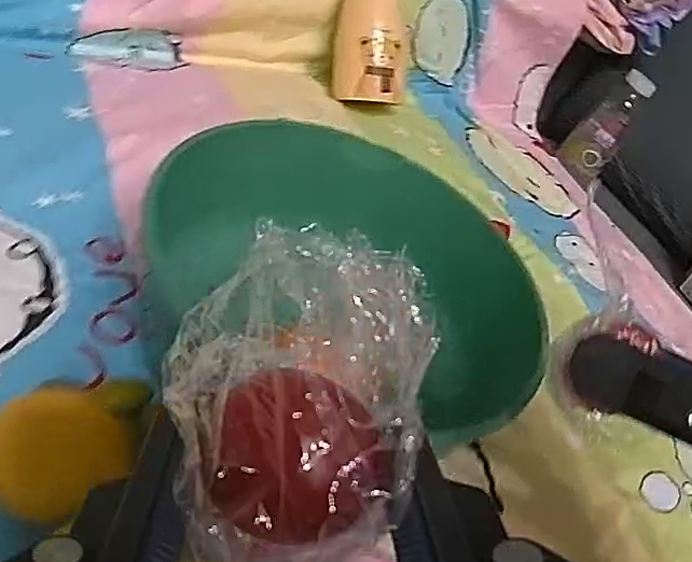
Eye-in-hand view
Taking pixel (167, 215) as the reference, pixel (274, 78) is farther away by 11 inches.
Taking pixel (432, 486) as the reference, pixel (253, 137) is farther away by 10 inches.
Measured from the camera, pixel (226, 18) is 22 inches away.
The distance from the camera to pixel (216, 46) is 23 inches.
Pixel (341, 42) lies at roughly 23 inches from the camera.
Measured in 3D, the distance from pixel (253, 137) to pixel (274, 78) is 10 inches.
